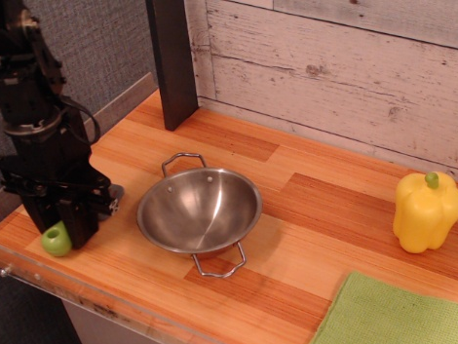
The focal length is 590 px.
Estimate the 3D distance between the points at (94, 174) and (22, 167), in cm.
5.9
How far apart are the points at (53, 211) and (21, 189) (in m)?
0.03
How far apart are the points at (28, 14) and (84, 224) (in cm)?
16.2
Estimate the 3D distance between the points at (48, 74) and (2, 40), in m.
0.05
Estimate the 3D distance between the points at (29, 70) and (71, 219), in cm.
11.3
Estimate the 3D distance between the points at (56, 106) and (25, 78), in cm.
4.1
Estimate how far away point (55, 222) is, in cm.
48.5
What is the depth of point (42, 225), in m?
0.47
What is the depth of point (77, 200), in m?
0.44
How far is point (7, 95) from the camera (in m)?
0.39
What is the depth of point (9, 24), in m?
0.35
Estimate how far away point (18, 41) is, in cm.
35.7
